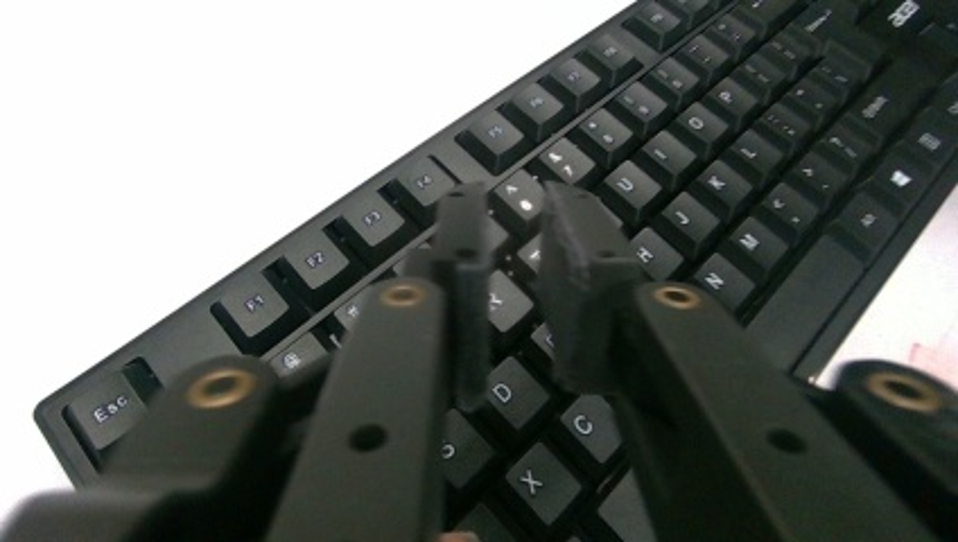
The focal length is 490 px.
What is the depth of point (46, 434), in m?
0.11
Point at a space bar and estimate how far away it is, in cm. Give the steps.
Pixel: (800, 308)
Edges: (782, 283), (825, 319)
Size in pixels = sqrt((825 - 782)^2 + (319 - 283)^2) = 56 px
Actual size ≈ 1.5 cm
Distance from the camera = focal length * actual size / size in pixels = 490 * 1.5 / 56 = 13.1 cm
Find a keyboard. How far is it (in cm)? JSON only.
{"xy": [749, 118], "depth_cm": 16.7}
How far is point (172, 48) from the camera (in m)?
0.19
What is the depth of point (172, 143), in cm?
16.8
